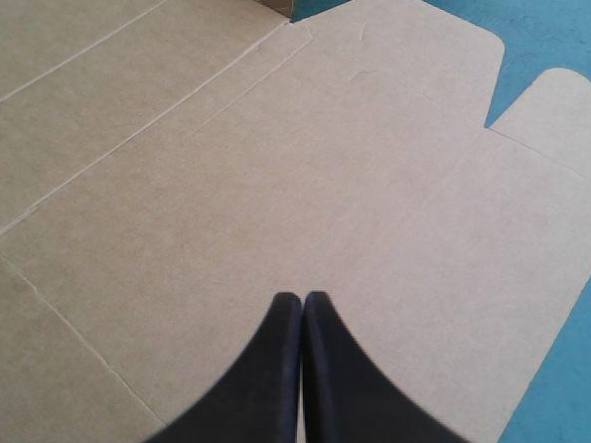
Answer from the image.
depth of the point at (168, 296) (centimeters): 27.6
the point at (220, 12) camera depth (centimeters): 41.0
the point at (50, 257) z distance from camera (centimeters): 28.6
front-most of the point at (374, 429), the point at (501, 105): point at (374, 429)
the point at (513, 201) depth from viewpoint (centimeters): 31.7
